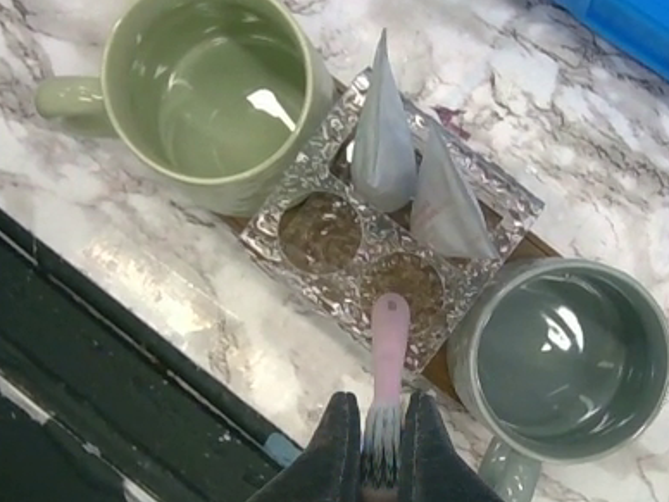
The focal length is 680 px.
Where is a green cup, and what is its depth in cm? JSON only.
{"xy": [214, 85], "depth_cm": 36.6}
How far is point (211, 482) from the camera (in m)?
0.410
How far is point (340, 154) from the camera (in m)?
0.296
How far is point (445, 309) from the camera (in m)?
0.299
